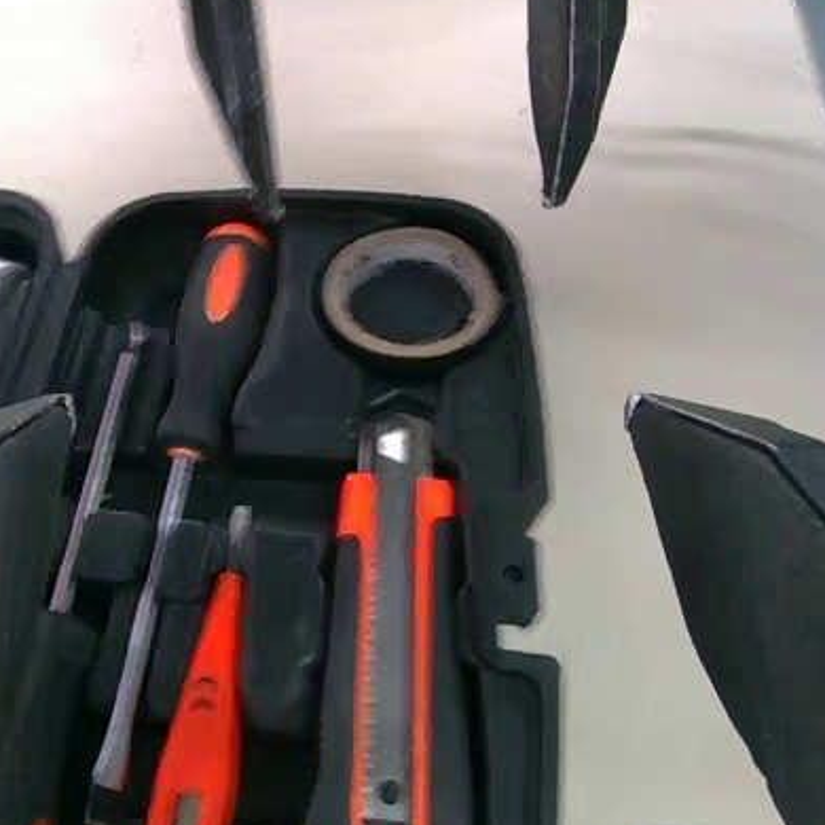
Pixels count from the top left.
Q: Estimate how far from the lens the screwdriver seen at (223,309) is. (in cm) Answer in a sentence.
A: In camera coordinates, the screwdriver seen at (223,309) has a depth of 25.4 centimetres.
Q: need distance the screwdriver seen at (223,309) to the small dark round tape measure seen at (405,246)
(in cm) Answer in a sentence.
A: The distance of the screwdriver seen at (223,309) from the small dark round tape measure seen at (405,246) is about 6.1 centimetres.
Q: I'm curious how wide the small dark round tape measure seen at (405,246) is. (in cm) Answer in a sentence.
A: The true width of the small dark round tape measure seen at (405,246) is 5.3 centimetres.
